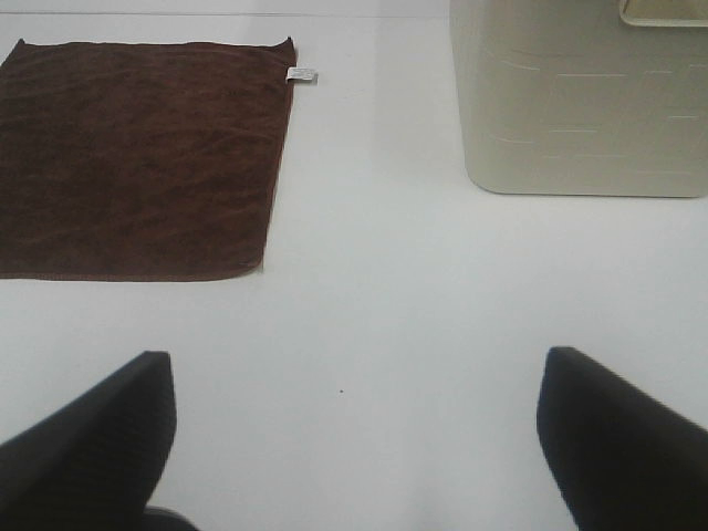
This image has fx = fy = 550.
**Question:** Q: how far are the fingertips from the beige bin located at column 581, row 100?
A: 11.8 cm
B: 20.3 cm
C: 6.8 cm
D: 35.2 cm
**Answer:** D: 35.2 cm

